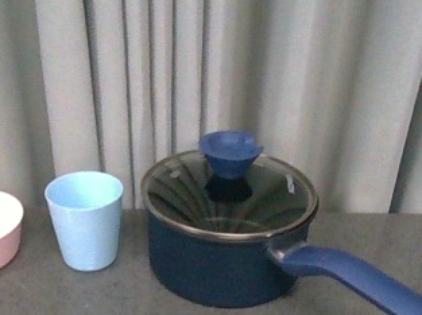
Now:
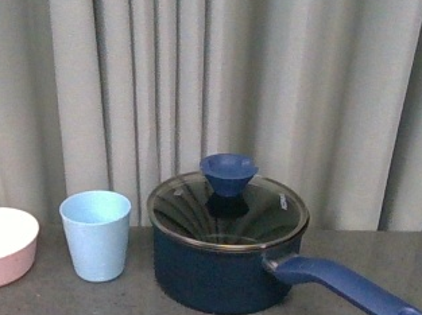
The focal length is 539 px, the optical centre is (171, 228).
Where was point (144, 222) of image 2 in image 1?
[139, 205]
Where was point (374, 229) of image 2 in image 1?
[385, 211]
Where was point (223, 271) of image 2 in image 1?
[224, 261]
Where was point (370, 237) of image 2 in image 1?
[381, 220]
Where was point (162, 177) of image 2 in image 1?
[158, 155]
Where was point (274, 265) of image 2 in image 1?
[280, 256]
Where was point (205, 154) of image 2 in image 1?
[205, 131]
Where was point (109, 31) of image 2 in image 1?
out of view
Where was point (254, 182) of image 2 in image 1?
[258, 162]
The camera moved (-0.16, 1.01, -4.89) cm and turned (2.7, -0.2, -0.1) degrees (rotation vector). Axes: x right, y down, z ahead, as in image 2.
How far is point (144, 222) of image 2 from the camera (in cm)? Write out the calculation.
Match in image 1: (139, 205)
Lens distortion: small
Without the rotation = (139, 205) rotated by (-2.7, 0.2, 0.1) degrees = (141, 230)
Parallax in y = 230 - 222 = 8 px, too small to triangulate
Depth by eye ≈ 71.0 cm
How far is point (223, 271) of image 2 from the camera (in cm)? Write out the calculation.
Match in image 1: (224, 261)
Lens distortion: small
Without the rotation = (224, 261) rotated by (-2.7, 0.2, 0.1) degrees = (226, 287)
Parallax in y = 287 - 271 = 16 px
Pixels from centre = 287 - 228 = 59 px
Depth = (focal length * move down - pixels from centre * move ahead) / parallax = (539 * 1.01 - 59 * (-4.89)) / 16 = (544.39 - (-288.51)) / 16 = 832.9 / 16 = 52.1 cm
